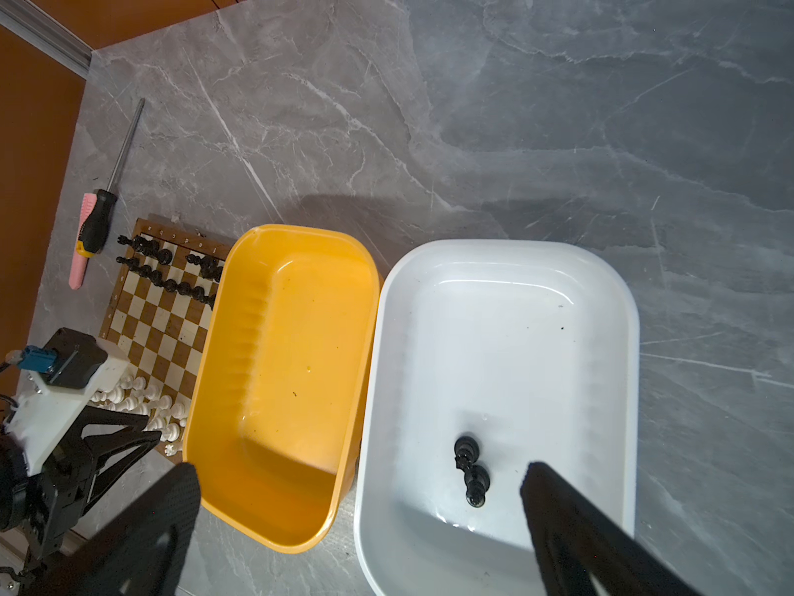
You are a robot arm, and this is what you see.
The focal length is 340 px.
L/R of the black rows at (166, 278) w.r.t. gripper: left
the white tub at (628, 331) lateral offset from jaws: right: 16 cm
fingertip plane to the black rows at (166, 278): 33 cm
fingertip approach distance the white tub at (628, 331): 10 cm
